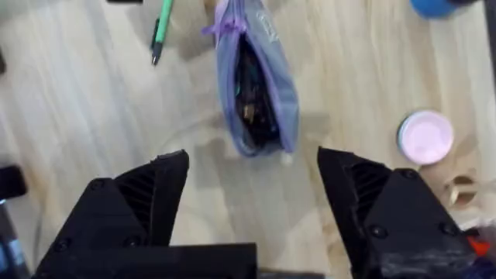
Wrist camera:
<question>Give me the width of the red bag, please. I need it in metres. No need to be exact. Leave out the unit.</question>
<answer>Not found.</answer>
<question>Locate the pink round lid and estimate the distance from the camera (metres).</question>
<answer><426, 136>, 0.43m</answer>
